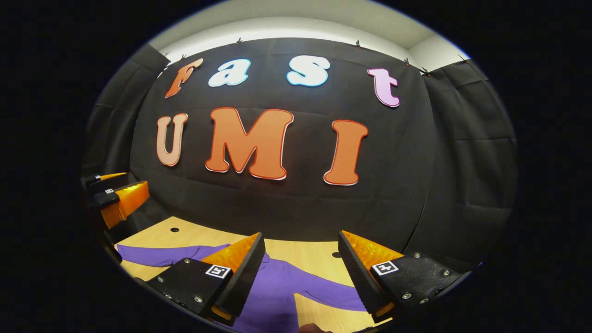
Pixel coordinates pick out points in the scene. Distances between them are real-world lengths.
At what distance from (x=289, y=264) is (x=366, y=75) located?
1.037 m

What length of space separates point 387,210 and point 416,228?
0.343m

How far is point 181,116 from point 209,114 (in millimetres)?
199

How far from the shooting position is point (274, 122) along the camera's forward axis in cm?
54.4

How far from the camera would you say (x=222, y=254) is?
0.087 meters

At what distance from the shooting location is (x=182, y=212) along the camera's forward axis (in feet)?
2.071

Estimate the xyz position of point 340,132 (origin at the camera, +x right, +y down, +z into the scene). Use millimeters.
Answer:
(176, -177, 565)

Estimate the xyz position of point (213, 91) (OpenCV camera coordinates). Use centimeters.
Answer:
(-39.6, -42.5, 52.7)

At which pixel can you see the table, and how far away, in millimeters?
(300,251), 602 millimeters

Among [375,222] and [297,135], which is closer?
[297,135]

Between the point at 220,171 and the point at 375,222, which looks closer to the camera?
the point at 220,171

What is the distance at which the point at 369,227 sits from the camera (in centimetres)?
68.5

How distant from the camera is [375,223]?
67.8cm

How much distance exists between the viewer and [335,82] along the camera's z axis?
0.531m

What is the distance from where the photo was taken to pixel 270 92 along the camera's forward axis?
531 millimetres

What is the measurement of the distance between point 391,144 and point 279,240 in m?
0.789

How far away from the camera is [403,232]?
680mm
